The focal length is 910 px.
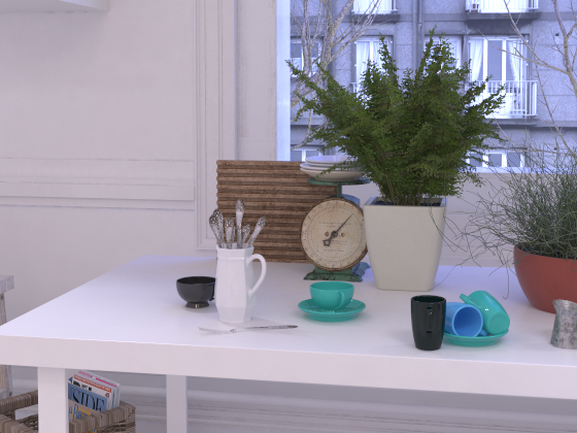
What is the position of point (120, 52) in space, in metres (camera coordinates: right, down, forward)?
(-0.46, -0.45, 2.48)

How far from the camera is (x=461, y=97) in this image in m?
1.74

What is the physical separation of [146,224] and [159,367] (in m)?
1.09

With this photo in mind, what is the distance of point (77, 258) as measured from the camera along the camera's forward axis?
259cm

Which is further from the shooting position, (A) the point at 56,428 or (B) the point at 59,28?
(B) the point at 59,28

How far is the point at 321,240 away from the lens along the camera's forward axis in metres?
1.97

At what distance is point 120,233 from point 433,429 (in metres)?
1.00

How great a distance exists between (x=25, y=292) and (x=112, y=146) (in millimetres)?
497

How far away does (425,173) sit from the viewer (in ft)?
5.91

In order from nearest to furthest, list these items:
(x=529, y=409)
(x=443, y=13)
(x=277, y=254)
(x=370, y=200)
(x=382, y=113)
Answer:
1. (x=382, y=113)
2. (x=370, y=200)
3. (x=277, y=254)
4. (x=529, y=409)
5. (x=443, y=13)

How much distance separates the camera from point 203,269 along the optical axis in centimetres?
206

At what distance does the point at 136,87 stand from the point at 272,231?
2.10ft

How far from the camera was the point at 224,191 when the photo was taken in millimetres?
2158

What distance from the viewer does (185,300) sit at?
5.59 ft

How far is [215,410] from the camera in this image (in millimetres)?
2559

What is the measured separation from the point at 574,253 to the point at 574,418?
34.4 inches

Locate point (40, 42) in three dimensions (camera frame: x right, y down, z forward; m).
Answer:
(-0.69, -0.48, 2.53)

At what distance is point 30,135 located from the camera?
2568 mm

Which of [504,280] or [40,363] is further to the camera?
[504,280]

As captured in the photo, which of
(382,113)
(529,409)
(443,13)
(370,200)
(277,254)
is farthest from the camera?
(443,13)

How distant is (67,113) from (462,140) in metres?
1.21

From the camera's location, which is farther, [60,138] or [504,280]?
[60,138]

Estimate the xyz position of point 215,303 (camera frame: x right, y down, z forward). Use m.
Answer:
(-0.13, 0.15, 1.60)
